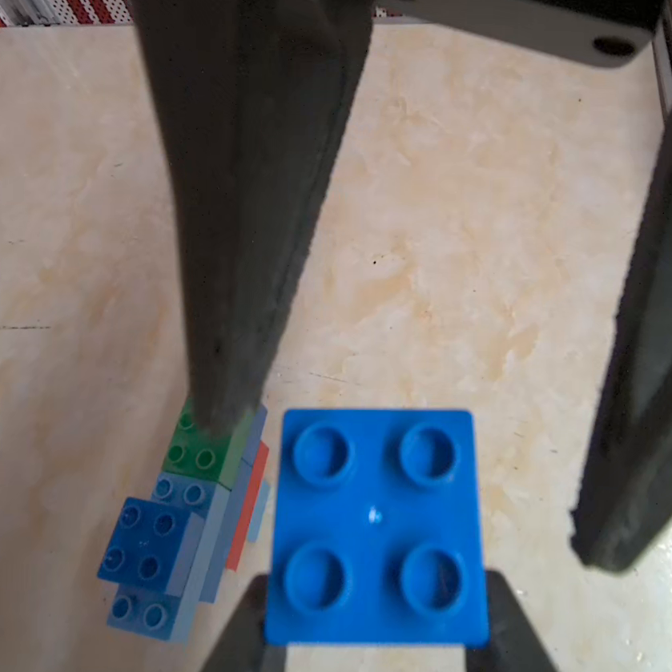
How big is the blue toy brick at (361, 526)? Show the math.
True span ≈ 3.1 cm
Endpoints: (275, 526), (479, 528)
Apparent span = √((479 − 275)² + (528 − 526)²) = 204 px
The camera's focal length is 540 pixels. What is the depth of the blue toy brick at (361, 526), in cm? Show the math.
Distance from the camera = focal length × true span ÷ apparent span = 540 × 3.1 ÷ 204 = 8.2 cm
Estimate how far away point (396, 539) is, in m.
0.081
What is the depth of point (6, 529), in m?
0.340
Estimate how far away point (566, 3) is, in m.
0.086
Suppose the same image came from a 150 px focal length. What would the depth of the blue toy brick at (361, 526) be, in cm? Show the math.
Distance from the camera = focal length × true span ÷ apparent span = 150 × 3.1 ÷ 204 = 2.3 cm
